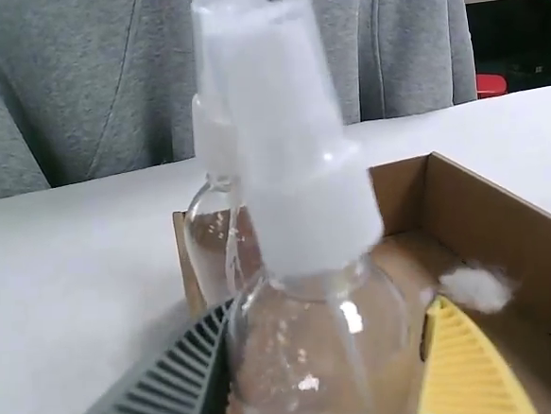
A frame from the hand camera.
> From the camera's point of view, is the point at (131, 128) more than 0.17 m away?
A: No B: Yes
B
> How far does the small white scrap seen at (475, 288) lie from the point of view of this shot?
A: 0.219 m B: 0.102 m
A
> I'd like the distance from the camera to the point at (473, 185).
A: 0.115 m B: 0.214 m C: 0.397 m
B
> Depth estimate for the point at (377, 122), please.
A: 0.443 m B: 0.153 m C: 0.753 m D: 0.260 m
A
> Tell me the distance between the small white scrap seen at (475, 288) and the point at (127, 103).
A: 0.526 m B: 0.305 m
B
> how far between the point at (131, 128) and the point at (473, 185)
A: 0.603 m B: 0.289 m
B
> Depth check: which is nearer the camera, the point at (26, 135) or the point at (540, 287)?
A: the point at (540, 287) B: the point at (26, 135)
A
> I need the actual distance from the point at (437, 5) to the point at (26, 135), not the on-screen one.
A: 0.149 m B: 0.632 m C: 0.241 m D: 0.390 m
D
